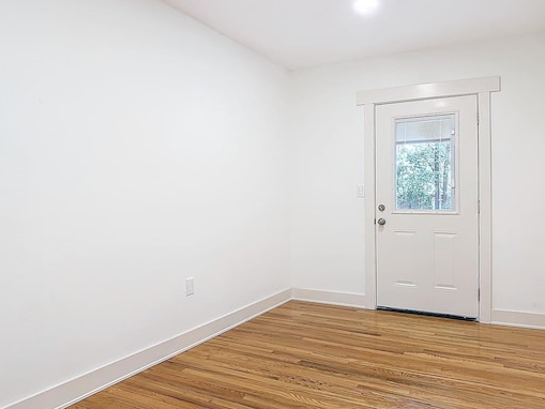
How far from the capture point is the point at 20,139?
2.13m

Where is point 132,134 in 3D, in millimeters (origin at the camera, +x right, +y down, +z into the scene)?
(-908, -458, 2717)

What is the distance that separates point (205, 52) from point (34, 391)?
2527mm

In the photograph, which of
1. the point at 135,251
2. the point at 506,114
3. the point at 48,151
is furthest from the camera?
the point at 506,114

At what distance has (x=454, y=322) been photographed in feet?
11.7

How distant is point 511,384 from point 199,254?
7.47 ft

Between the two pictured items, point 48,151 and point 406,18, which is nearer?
point 48,151

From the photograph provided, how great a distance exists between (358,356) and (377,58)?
9.03ft

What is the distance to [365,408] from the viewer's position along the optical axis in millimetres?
2175

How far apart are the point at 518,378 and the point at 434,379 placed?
513 millimetres

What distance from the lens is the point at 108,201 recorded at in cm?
257

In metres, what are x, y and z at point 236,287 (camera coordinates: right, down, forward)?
(-0.32, 0.73, 3.68)

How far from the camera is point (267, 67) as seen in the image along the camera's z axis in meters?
4.11

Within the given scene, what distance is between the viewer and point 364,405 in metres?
2.21

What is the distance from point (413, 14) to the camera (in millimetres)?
2978

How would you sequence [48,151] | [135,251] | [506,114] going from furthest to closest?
[506,114]
[135,251]
[48,151]

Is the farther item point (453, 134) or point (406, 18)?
point (453, 134)

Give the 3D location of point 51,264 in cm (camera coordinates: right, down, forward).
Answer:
(-117, 32, 228)

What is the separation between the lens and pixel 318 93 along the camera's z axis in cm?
429

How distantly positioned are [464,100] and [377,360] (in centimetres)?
237

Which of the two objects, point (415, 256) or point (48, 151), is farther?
point (415, 256)

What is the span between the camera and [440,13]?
295 cm

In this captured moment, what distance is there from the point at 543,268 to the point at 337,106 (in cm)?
238
